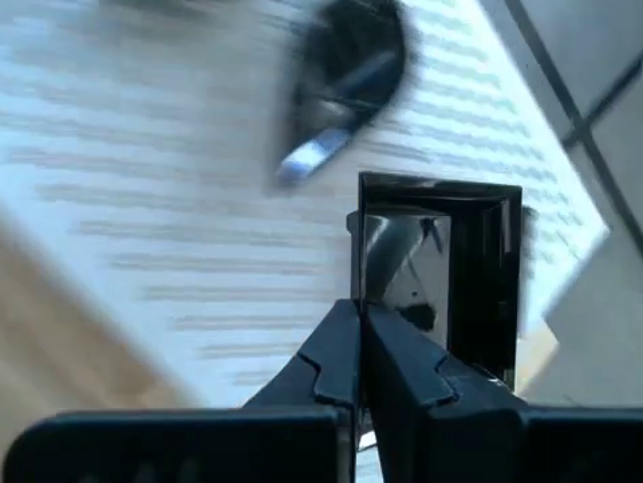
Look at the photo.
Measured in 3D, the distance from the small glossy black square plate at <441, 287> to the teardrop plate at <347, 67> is 10.8cm.
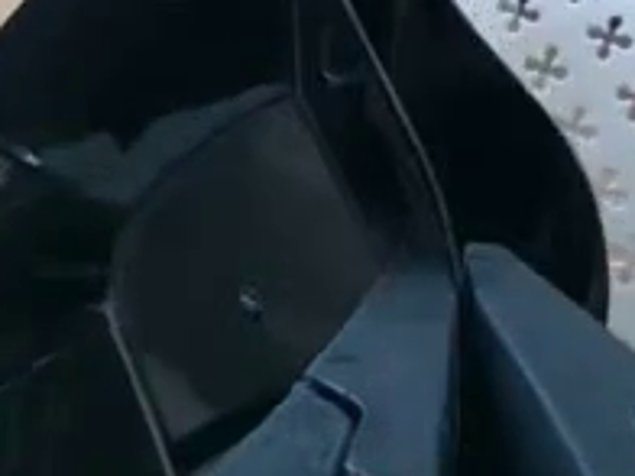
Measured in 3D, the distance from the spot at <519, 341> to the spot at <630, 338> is 8.0cm.
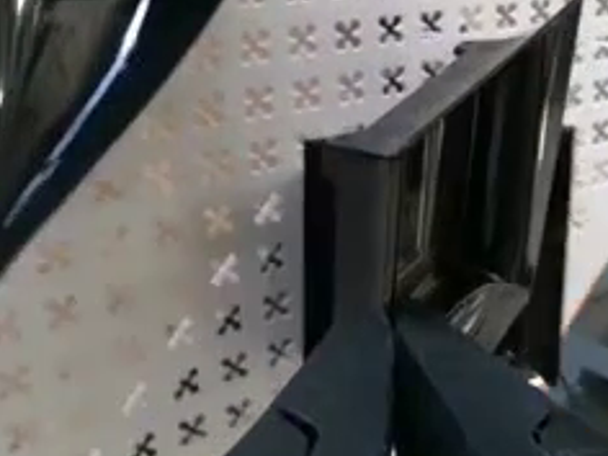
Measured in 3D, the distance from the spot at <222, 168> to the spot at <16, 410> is 6.2cm.
